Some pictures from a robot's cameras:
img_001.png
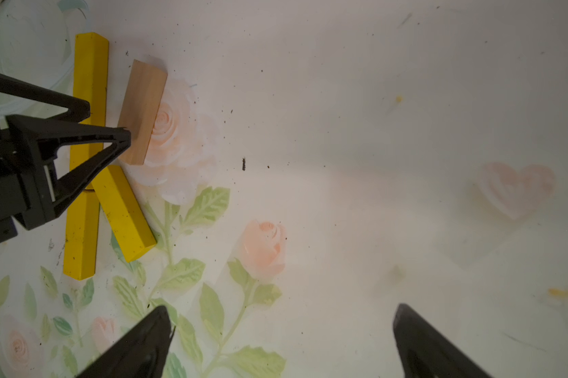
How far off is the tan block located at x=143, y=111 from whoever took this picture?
~22.8 cm.

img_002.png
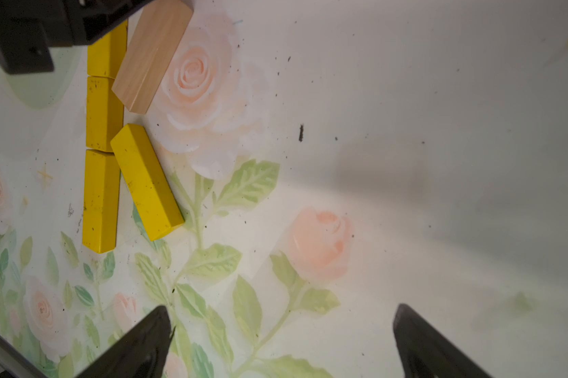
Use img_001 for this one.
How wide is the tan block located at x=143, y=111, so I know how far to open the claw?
~3.7 cm.

